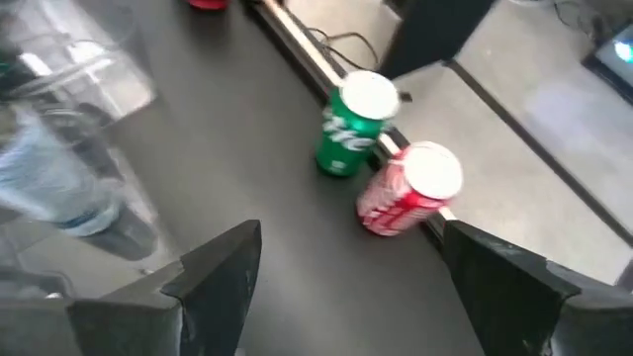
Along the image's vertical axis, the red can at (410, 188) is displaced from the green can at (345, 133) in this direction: down.
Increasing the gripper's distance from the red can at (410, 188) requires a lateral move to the left.
